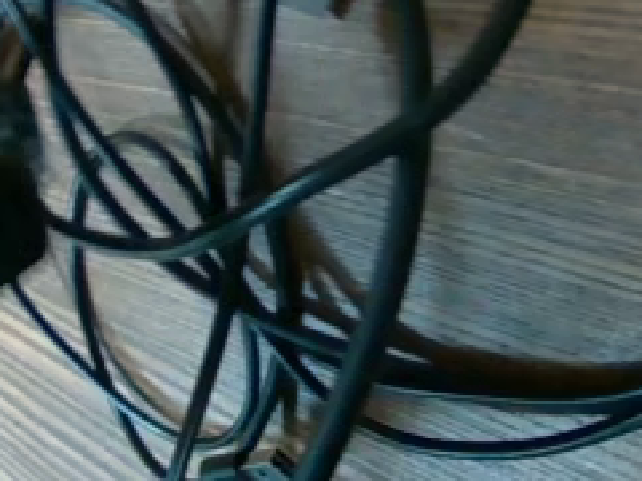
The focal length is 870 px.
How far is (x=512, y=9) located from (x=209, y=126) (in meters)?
0.083

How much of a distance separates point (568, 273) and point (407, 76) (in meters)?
0.044

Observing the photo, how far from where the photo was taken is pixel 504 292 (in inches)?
6.25

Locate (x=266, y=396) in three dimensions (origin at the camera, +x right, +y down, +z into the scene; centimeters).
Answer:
(-1.3, 3.7, 20.5)

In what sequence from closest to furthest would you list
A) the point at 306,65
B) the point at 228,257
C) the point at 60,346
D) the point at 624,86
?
the point at 624,86, the point at 306,65, the point at 228,257, the point at 60,346

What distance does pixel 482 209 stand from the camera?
0.515 feet

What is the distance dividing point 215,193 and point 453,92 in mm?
74

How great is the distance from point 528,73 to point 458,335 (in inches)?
2.07

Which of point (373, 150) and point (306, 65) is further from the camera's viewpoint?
point (306, 65)

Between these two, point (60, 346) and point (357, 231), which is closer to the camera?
point (357, 231)

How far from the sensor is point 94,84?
0.734 feet

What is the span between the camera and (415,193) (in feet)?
0.507

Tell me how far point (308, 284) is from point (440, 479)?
5.0 cm

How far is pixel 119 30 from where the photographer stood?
0.692 feet

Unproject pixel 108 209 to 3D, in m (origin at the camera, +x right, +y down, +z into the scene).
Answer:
(-0.054, -0.008, 0.222)

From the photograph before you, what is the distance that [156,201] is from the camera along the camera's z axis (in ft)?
0.711

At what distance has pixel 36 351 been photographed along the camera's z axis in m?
0.287

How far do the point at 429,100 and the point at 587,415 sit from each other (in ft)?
0.203

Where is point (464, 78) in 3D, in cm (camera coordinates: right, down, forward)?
(2.4, -2.7, 14.5)

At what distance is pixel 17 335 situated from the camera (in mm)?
293

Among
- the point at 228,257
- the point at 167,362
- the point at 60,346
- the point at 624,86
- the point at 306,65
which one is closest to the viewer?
the point at 624,86

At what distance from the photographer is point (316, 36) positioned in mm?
171

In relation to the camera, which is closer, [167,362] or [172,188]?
[172,188]
